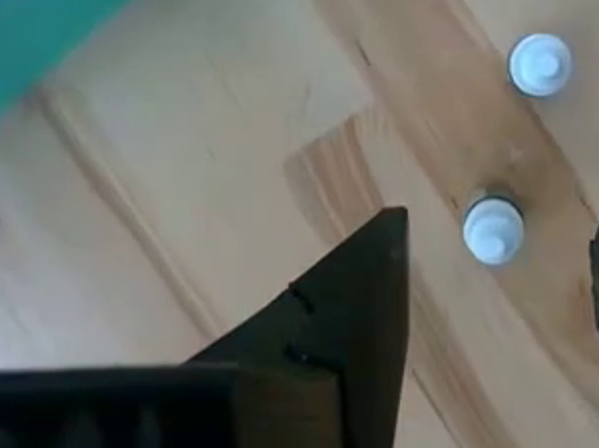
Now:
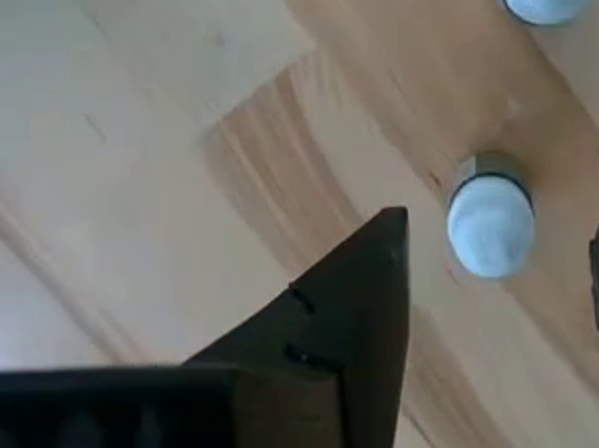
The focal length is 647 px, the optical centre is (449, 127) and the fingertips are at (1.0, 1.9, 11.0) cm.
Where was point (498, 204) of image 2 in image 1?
[500, 215]
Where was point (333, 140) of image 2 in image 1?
[381, 169]
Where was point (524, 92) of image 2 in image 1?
[523, 143]
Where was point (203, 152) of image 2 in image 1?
[286, 172]
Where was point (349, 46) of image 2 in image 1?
[399, 102]
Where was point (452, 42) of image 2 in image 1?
[473, 105]
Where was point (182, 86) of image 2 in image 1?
[275, 123]
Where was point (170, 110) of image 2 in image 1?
[264, 140]
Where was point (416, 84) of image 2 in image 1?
[445, 132]
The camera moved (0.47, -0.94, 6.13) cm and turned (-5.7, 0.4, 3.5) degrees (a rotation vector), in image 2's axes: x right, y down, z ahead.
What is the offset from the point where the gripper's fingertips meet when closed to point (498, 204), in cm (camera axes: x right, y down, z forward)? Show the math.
Same point in image 1: (500, 215)
Lens distortion: small
Corrected for the turn = (500, 215) rotated by (5.7, -0.4, -3.5) degrees = (498, 147)
Disparity in y = 147 − 204 = -57 px
Pixels from centre = 147 − 127 = 20 px
Depth = (focal length × move down − pixels from centre × move ahead) / disparity = (647 × (-0.94) − 20 × 6.13) / (-57) = (-608.18 − 122.6) / (-57) = -730.78 / (-57) = 12.8 cm
Right of the camera = (x − centre x) × depth / focal length = (498 − 449) × 12.8 / 647 = 1.0 cm
Down from the camera = (y − centre y) × depth / focal length = (204 − 127) × 12.8 / 647 = 1.5 cm
From the fingertips = (right, down, depth) − fingertips = (1.0, 1.5, 12.8) − (1.0, 1.9, 11.0) = (0.0, -0.4, 1.8) cm
Between the fingers? no
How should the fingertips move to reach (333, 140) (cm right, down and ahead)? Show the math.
Same point in image 1: (381, 169)
Lens distortion: small
Corrected for the turn = (381, 169) rotated by (5.7, -0.4, -3.5) degrees = (377, 109)
Disparity in x = 377 − 333 = 44 px
Pixels from centre = 377 − 449 = -72 px
Depth = (focal length × move right − pixels from centre × move ahead) / disparity = (647 × 0.47 − (-72) × 6.13) / 44 = (304.09 − (-441.36)) / 44 = 745.45 / 44 = 16.9 cm
Right of the camera = (x − centre x) × depth / focal length = (333 − 449) × 16.9 / 647 = -3.0 cm
Down from the camera = (y − centre y) × depth / focal length = (140 − 127) × 16.9 / 647 = 0.3 cm
From the fingertips = (right, down, depth) − fingertips = (-3.0, 0.3, 16.9) − (1.0, 1.9, 11.0) = (-4.0, -1.6, 5.9) cm
Between the fingers? no
